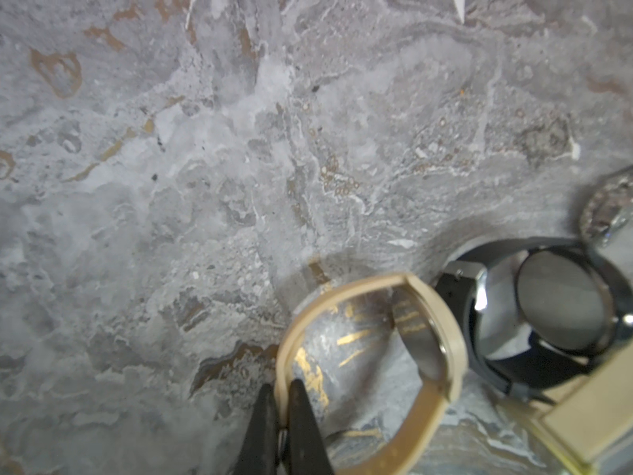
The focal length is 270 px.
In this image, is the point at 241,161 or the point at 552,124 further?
the point at 552,124

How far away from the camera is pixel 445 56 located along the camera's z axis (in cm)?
12.8

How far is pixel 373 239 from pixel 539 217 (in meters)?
0.090

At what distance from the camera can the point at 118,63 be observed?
0.275 feet

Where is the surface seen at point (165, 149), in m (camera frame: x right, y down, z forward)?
(-0.053, -0.029, 0.088)

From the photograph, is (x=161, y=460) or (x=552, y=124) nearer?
(x=161, y=460)

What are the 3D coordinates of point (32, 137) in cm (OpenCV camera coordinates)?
(-9.0, -3.0, 7.5)

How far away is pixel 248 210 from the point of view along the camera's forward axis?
0.097 meters

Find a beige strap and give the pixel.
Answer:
(356, 285)

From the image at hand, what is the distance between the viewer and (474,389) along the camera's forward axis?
0.419 ft

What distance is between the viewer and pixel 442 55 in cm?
12.8

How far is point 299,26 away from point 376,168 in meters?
0.060

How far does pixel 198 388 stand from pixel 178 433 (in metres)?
0.015

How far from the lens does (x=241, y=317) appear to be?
9.4 cm

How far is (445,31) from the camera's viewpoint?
0.129 m

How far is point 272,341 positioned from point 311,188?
0.186 ft

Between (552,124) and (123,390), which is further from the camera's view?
(552,124)

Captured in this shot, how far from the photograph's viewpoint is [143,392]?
0.271ft
